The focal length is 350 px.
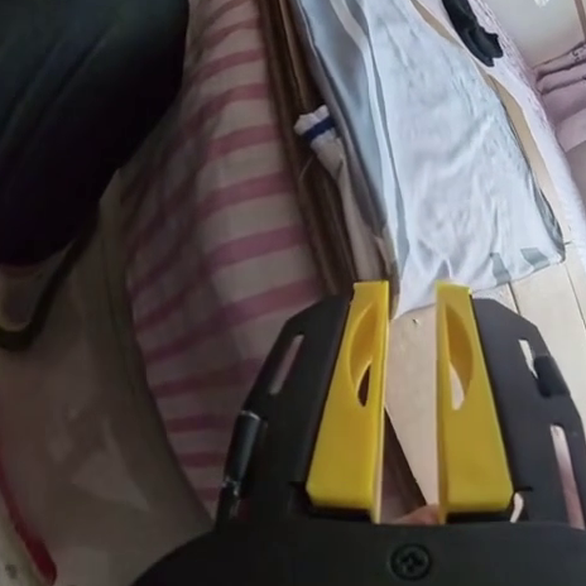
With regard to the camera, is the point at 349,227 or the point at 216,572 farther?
the point at 349,227

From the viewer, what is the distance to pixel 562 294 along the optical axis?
0.53 m

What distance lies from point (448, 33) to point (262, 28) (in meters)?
0.58

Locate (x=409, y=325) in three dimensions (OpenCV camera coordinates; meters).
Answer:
(0.071, 0.020, 0.210)

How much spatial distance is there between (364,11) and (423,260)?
258mm

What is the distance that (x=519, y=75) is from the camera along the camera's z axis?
118.0 cm

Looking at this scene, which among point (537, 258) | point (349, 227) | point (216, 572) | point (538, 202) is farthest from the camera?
point (538, 202)

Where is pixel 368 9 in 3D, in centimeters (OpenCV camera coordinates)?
(5.5, -29.5, 29.8)

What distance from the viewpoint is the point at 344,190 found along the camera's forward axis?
209 millimetres

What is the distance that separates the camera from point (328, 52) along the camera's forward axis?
0.22m

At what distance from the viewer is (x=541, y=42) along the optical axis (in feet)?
4.32

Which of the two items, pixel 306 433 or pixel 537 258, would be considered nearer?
pixel 306 433

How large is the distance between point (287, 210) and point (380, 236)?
70mm

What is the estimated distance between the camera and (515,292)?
359mm

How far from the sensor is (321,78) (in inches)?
8.50

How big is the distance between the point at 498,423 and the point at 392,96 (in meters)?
0.29

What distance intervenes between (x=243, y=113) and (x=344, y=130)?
0.274ft

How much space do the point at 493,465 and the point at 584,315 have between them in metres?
0.87

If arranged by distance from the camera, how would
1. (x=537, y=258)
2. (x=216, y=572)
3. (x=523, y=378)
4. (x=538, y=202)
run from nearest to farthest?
(x=216, y=572) < (x=523, y=378) < (x=537, y=258) < (x=538, y=202)

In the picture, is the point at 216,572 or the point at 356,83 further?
the point at 356,83

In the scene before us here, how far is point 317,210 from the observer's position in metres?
0.23

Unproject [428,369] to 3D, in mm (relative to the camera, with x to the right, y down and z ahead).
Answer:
(83, 48, 206)

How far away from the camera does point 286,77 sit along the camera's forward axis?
0.24 m
